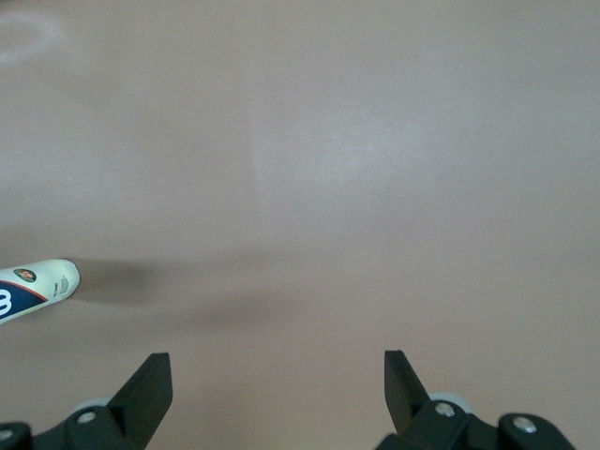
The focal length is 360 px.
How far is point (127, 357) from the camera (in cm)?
64.7
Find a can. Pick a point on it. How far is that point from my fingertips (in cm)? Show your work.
Where the fingertips would meet: at (278, 358), depth ≈ 16.4 cm
Can: at (37, 286), depth ≈ 52.2 cm
Ahead = object depth - fingertip depth = 52.2 - 16.4 = 35.8 cm
Right of the fingertips ≈ -37.3 cm
Down from the fingertips ≈ 2.7 cm
Straight-line distance = √(ahead² + right² + down²) = √(35.8² + (-37.3)² + 2.7²) = 51.8 cm
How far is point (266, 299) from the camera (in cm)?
64.0
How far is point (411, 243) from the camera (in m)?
0.633
